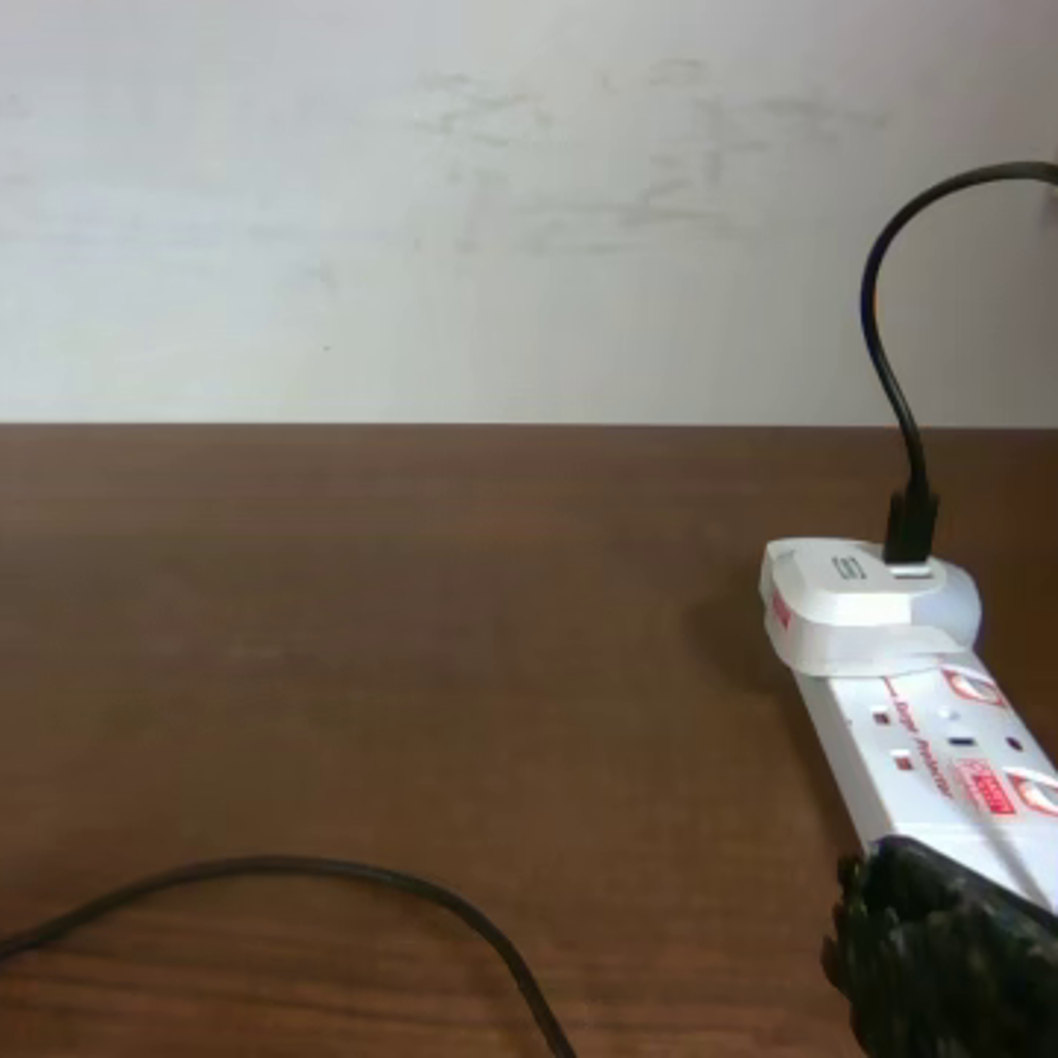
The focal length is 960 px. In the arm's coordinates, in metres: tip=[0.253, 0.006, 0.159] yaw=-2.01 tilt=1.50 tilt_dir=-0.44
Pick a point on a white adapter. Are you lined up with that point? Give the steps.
White adapter: pixel (947, 777)
Where the gripper would land if it went straight down: below the image
Error right in the image: about 0.168 m
Error up in the image: about 0.163 m
Image right, in the arm's axes = (cos(yaw), sin(yaw)) = (cos(-2.01), sin(-2.01)) = (-0.425, -0.905)
Image up, in the arm's axes = (-sin(yaw), cos(yaw)) = (0.905, -0.425)
Move = error right * image right + error up * image up = 0.168 * (-0.425, -0.905) + 0.163 * (0.905, -0.425) = (0.076, -0.221) m
New position = tip + move = (0.253, 0.006) + (0.076, -0.221) = (0.329, -0.215) m
Distance to move = sqrt(0.076^2 + (-0.221)^2) = 0.234 m
Lined up (within 0.02 m)? 0.234 >= 0.02, so no
